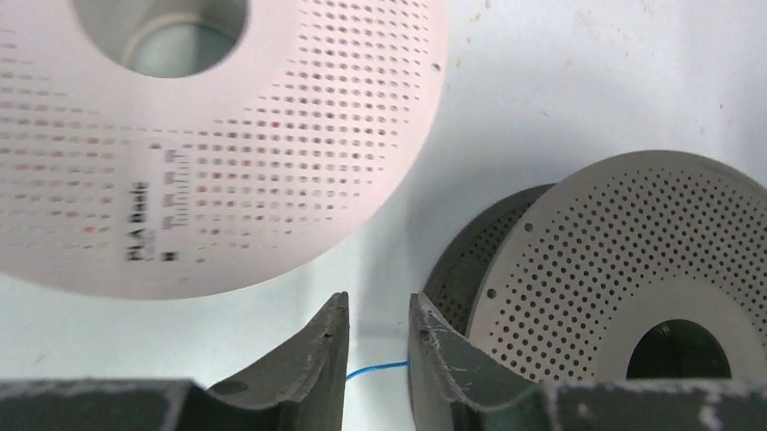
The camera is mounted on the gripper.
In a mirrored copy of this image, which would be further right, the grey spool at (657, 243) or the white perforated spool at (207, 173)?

the white perforated spool

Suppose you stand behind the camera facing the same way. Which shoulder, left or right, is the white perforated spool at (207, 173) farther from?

right

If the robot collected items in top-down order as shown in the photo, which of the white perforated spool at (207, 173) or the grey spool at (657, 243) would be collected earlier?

the white perforated spool

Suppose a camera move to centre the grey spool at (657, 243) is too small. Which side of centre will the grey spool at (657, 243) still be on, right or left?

right

